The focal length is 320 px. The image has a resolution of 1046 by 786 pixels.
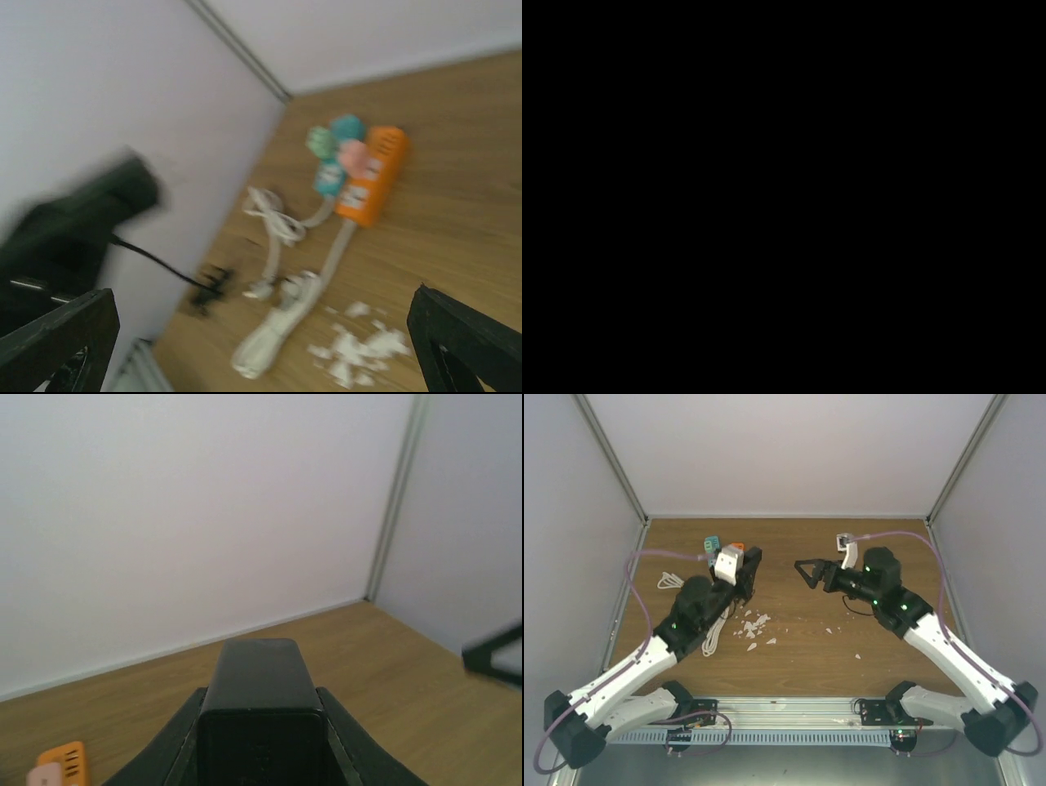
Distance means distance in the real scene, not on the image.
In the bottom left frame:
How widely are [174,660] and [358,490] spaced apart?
1.795 ft

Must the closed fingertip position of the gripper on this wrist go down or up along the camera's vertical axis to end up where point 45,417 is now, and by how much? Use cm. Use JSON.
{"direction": "up", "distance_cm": 25.0}

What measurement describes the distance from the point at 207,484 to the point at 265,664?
497mm

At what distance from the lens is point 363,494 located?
2.457 ft

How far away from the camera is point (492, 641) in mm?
198

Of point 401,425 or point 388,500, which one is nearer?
point 401,425

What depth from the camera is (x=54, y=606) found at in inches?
19.61

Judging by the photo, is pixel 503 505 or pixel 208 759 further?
pixel 503 505

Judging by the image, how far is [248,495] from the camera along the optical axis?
58.8cm

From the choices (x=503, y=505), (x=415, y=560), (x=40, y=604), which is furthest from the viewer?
(x=415, y=560)

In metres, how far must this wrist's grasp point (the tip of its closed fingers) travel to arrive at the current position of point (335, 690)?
0.516

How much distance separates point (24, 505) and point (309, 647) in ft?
1.774

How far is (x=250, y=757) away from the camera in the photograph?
0.231 ft

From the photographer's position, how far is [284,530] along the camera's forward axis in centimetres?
67.3

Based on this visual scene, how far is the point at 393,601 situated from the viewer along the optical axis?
87.3 cm

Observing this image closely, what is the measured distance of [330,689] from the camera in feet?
1.883

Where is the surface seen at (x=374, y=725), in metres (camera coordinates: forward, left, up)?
(0.509, -0.183, -0.212)

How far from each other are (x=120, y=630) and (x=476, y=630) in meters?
0.731

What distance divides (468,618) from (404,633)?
0.137 metres

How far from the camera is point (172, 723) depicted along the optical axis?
0.072m

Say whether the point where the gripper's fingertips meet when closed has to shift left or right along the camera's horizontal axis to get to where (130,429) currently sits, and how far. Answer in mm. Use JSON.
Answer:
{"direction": "left", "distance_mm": 181}

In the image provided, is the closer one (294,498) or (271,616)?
(294,498)

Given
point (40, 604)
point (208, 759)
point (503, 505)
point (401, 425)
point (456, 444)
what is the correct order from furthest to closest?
point (401, 425)
point (456, 444)
point (503, 505)
point (40, 604)
point (208, 759)

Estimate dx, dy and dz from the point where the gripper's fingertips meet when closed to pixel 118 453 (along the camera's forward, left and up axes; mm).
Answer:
(351, 199, 231)

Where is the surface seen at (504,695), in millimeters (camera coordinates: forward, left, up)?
(593, -458, -190)

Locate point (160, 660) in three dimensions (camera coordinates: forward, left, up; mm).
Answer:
(606, 189, -127)

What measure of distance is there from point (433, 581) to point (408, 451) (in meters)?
0.309
